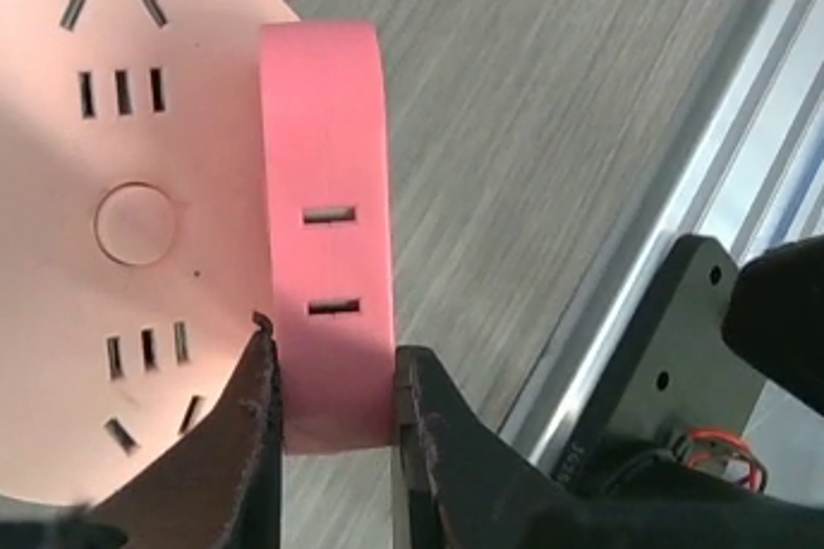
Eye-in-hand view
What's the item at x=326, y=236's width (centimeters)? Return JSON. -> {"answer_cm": 1.6}
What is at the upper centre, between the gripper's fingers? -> It is a bright pink piece with a rounded top and two narrow rectangular slots.
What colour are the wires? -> The clearest wires are red or orange-red.
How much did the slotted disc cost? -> I can't tell the disc's price from the photo.
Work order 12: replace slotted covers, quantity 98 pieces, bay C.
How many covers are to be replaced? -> The work order calls for 98 pieces.
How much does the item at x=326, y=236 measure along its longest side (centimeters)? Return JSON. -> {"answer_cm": 6.0}
